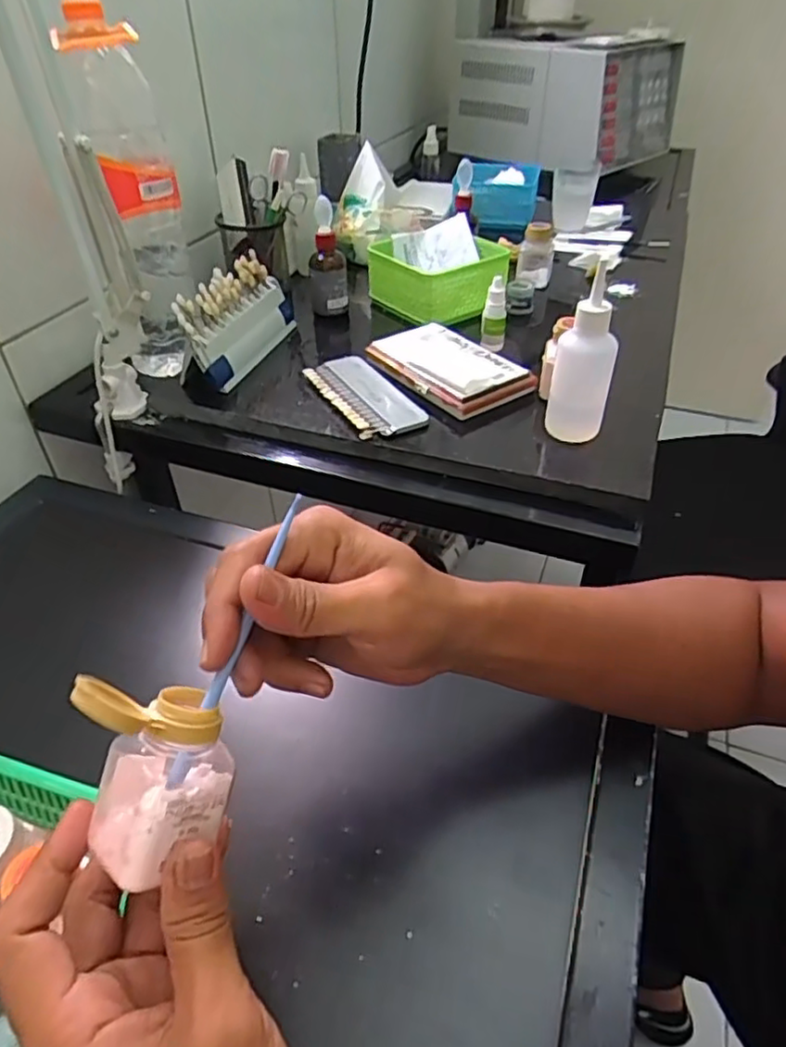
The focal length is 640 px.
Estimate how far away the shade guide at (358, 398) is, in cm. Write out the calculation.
Edges: (304, 370), (428, 422)
Physical span: about 13.1 cm
Span in pixels = sqrt((428 - 304)^2 + (422 - 370)^2) = 134 px
Distance from the camera = focal length * physical span / span in pixels = 640 * 13.1 / 134 = 62.6 cm
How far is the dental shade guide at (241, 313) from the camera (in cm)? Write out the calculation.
Edges: (181, 381), (290, 304)
Physical span: about 14.0 cm
Span in pixels = sqrt((290 - 181)^2 + (381 - 304)^2) = 133 px
Distance from the camera = focal length * physical span / span in pixels = 640 * 14.0 / 133 = 67.4 cm
